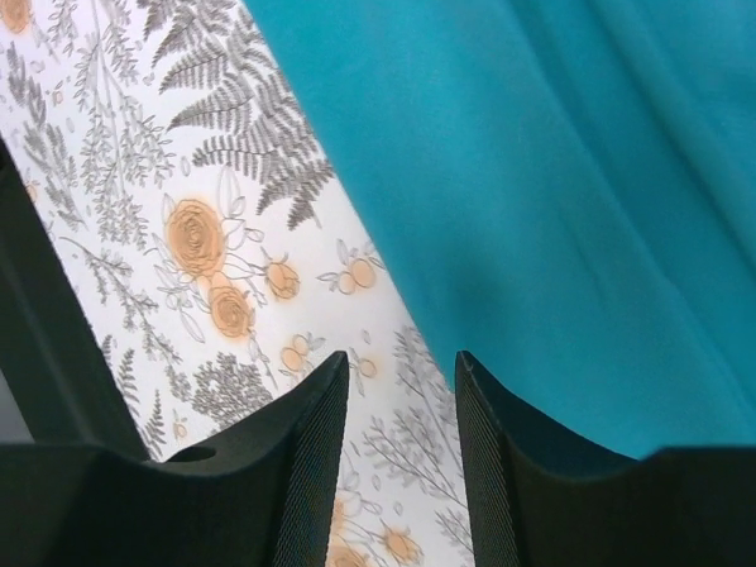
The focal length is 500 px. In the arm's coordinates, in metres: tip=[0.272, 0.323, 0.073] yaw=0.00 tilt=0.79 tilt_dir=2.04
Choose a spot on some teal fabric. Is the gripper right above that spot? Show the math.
Teal fabric: pixel (572, 166)
Where the gripper would land: (455, 324)
Error right in the image ≈ 0.041 m
Error up in the image ≈ 0.058 m
Image right, in the arm's axes = (cos(yaw), sin(yaw)) = (cos(0.00), sin(0.00)) = (1.000, 0.000)
Image up, in the arm's axes = (-sin(yaw), cos(yaw)) = (0.000, 1.000)
Move = error right · image right + error up · image up = 0.041 · (1.000, 0.000) + 0.058 · (0.000, 1.000) = (0.041, 0.058) m
New position = tip + move = (0.272, 0.323) + (0.041, 0.058) = (0.313, 0.381) m
Distance to move = √(0.041² + 0.058²) = 0.071 m
Lined up (within 0.02 m)? 0.071 ≥ 0.02, so no
